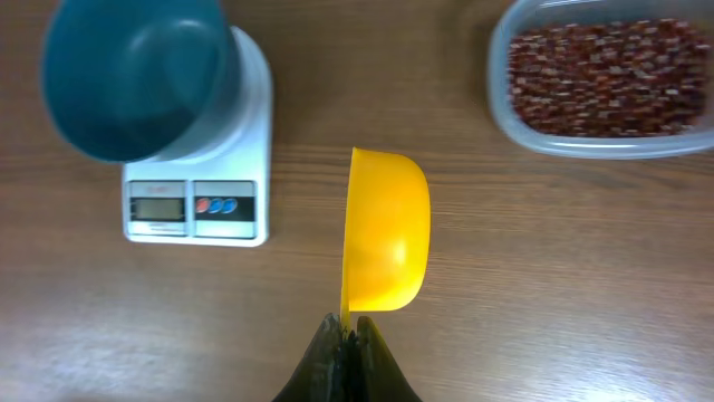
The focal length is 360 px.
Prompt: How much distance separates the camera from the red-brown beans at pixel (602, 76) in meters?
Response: 0.269 m

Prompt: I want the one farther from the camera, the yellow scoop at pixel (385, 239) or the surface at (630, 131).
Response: the surface at (630, 131)

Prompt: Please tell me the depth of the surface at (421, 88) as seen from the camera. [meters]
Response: 0.341 m

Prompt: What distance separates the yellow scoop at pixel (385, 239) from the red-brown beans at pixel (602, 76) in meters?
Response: 0.266 m

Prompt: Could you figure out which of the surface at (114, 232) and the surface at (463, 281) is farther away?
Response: the surface at (114, 232)

